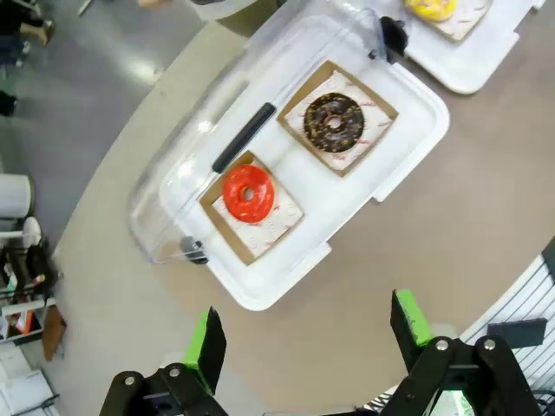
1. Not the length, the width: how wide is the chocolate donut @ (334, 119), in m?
~0.089 metres
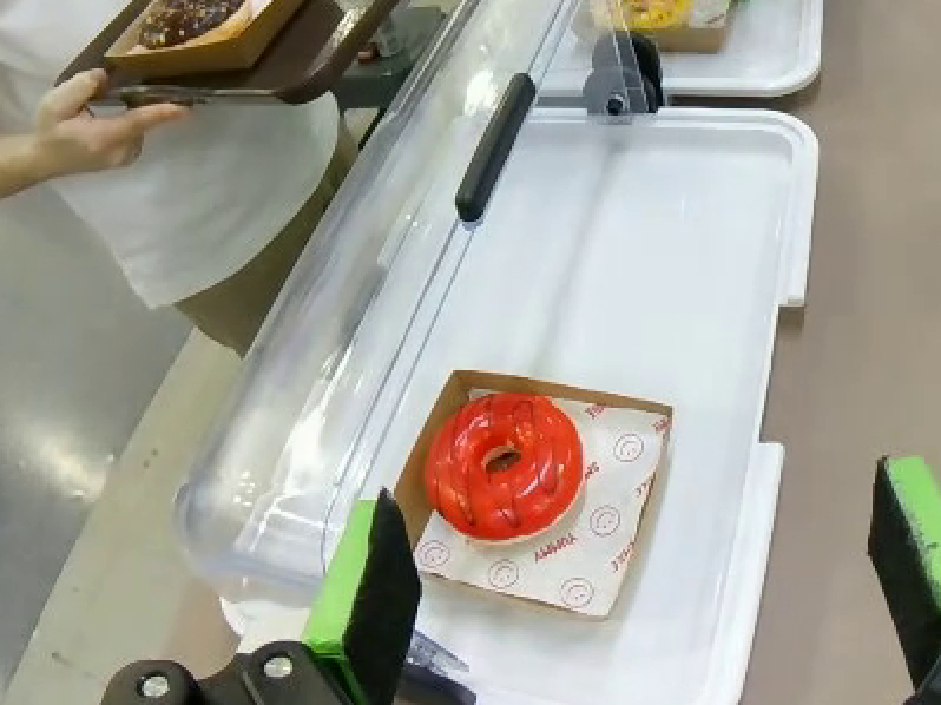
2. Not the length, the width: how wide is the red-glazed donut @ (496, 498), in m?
~0.088 metres
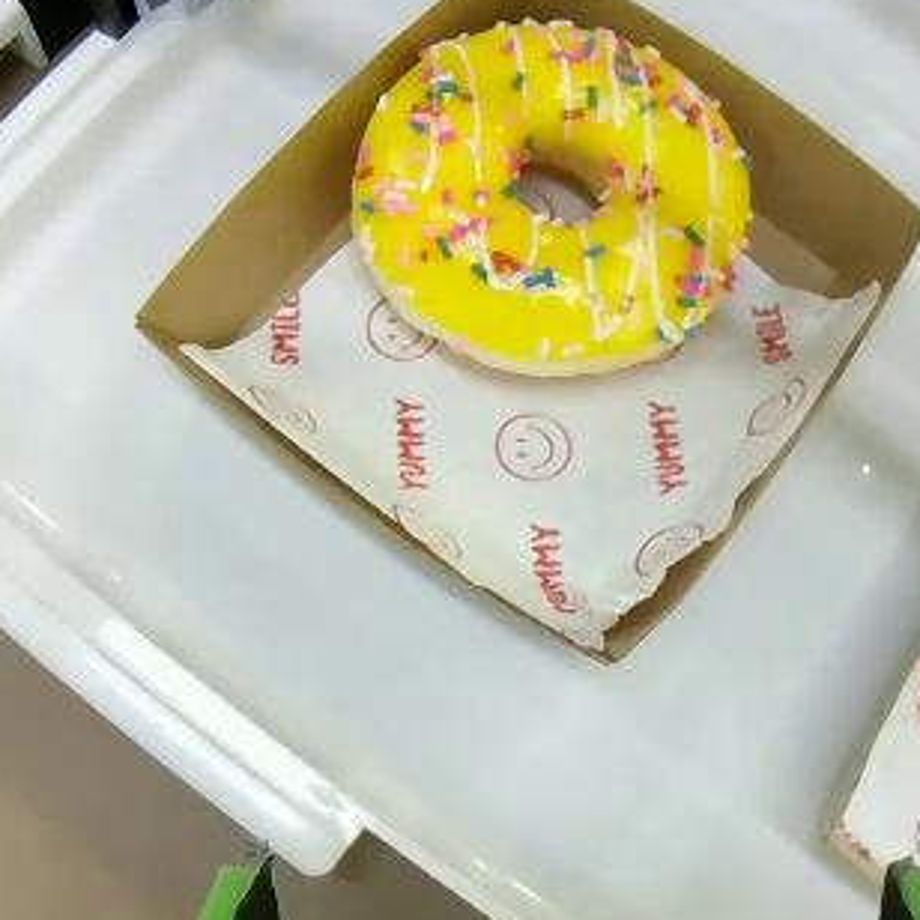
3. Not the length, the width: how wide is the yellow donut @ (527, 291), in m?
~0.091 metres
